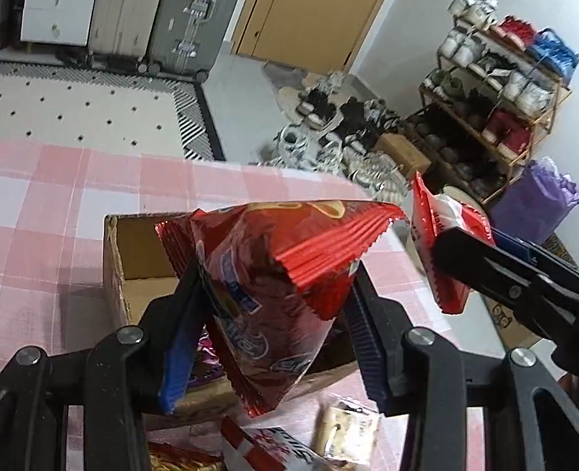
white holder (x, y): white holder not found
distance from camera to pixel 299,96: 1.9 m
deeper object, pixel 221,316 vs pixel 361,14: pixel 361,14
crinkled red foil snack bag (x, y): 268,275
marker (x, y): not found
